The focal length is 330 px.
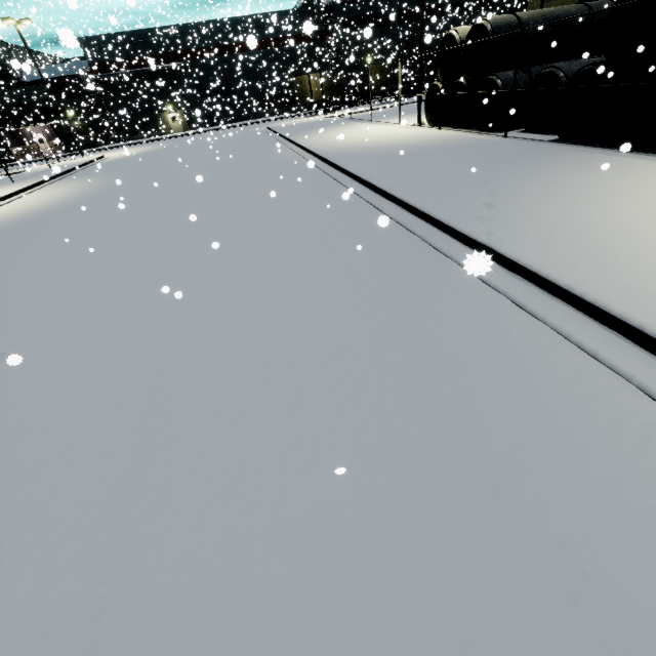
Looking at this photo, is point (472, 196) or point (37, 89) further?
point (37, 89)

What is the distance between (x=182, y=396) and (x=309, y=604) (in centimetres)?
235

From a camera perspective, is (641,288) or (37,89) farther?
(37,89)

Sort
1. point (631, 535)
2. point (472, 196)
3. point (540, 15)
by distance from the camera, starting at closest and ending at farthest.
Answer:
point (631, 535) → point (472, 196) → point (540, 15)

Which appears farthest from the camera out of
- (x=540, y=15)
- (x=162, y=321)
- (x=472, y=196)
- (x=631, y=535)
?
(x=540, y=15)

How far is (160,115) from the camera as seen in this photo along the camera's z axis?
44.8 meters

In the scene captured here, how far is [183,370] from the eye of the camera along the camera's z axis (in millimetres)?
3893

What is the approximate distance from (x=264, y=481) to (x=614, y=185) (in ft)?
26.3

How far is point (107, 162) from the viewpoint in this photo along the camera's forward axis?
26.9 meters

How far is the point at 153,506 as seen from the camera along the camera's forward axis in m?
2.59

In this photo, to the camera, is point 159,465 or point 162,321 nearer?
point 159,465

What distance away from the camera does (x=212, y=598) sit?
2053 millimetres

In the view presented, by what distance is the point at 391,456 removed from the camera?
2.67 meters

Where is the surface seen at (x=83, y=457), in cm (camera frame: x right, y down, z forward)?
(-229, 121, 307)

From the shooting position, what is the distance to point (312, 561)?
2.14m

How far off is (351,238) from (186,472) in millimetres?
5109

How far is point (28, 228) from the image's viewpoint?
1127 centimetres

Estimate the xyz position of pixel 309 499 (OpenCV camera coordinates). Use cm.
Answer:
(-14, 129, 246)

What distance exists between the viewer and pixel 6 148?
42438 mm

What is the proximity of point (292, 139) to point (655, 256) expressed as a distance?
1956 centimetres

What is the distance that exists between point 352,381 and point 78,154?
170ft

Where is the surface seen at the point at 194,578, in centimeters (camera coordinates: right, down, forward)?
(-88, 164, 215)

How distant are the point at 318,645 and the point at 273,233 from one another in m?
6.95
